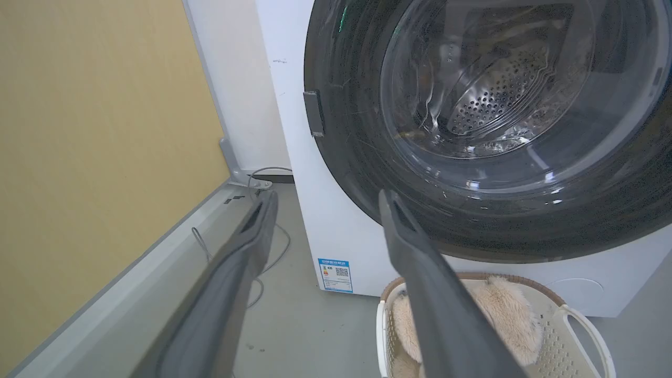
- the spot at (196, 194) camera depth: 0.95 metres
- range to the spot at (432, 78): 0.37 metres
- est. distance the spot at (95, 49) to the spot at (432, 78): 0.77 metres
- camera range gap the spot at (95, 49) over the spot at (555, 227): 0.23 metres
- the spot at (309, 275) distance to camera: 0.71 metres
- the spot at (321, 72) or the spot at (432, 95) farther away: The spot at (432, 95)
